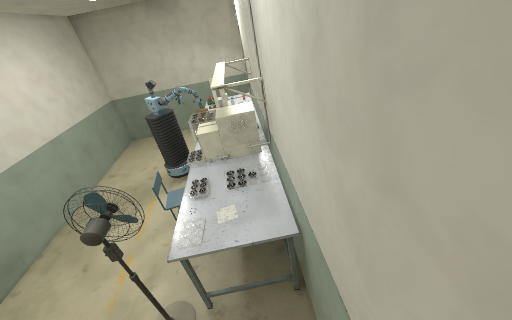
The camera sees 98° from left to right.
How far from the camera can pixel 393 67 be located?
33.1 centimetres

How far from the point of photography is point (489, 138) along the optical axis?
8.62 inches

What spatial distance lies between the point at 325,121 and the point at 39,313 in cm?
321.2

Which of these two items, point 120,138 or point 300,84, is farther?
point 120,138

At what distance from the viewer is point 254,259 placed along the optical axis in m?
2.267

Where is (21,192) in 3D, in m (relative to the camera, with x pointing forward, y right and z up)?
(2.765, -2.923, -0.405)

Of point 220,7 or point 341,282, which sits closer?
point 341,282

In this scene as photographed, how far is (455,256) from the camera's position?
0.951 feet

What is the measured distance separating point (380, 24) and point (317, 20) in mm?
273

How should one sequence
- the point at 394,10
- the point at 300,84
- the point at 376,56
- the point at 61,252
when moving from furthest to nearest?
the point at 61,252 → the point at 300,84 → the point at 376,56 → the point at 394,10

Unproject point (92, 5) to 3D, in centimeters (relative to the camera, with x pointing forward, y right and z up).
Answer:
(372.7, -274.7, 259.6)

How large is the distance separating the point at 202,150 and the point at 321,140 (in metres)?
1.884

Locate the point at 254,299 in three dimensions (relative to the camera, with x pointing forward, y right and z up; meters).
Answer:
(1.943, -0.013, -1.222)

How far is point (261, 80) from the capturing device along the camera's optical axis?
2.049m

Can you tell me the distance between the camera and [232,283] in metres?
2.096

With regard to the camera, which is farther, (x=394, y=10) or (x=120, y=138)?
(x=120, y=138)

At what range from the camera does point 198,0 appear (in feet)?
14.221

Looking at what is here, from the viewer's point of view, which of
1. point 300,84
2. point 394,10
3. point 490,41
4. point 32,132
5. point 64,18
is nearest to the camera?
point 490,41

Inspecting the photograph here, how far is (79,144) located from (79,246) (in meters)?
1.901

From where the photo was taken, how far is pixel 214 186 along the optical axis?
2.116m

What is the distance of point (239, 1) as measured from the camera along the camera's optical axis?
2758 millimetres

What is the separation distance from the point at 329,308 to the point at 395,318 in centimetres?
80.5

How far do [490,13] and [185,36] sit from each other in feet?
17.456
